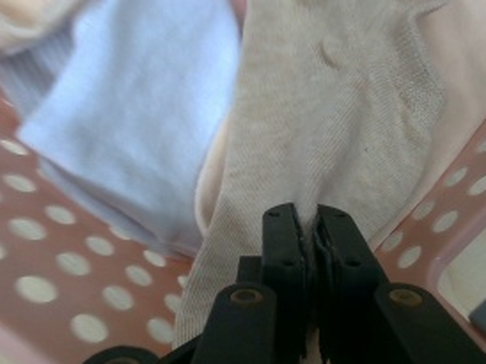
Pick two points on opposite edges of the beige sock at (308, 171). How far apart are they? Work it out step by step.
Real size ≈ 6.1 cm
Edges: (226, 153), (409, 195)
Size in the image = √((409 − 226)² + (195 − 153)²) = 188 px
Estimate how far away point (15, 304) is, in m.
0.083
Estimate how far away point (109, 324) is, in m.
0.097
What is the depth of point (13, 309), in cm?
8.2
